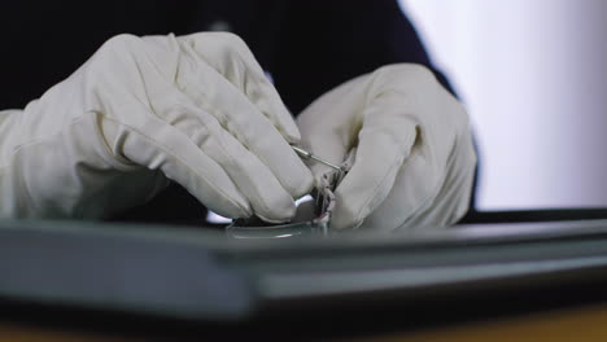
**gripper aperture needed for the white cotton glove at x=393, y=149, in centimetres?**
I'd estimate 10.3 centimetres.

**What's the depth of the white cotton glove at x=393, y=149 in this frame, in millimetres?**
I'd estimate 450 millimetres.

